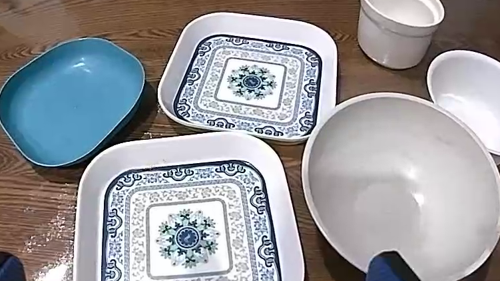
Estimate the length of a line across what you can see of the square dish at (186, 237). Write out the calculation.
Physical span ≈ 15.0 cm
Opposite edges: (74, 247), (295, 225)
Span in the image = √((295 - 74)² + (247 - 225)²) = 222 px
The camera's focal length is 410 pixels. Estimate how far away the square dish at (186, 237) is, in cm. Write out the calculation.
Depth = focal length · physical span / span in the image = 410 · 15.0 / 222 = 27.7 cm
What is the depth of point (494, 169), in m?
0.220
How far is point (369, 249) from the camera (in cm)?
24.8
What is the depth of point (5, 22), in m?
0.461
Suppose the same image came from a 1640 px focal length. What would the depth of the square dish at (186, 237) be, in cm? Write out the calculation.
Depth = focal length · physical span / span in the image = 1640 · 15.0 / 222 = 110.8 cm
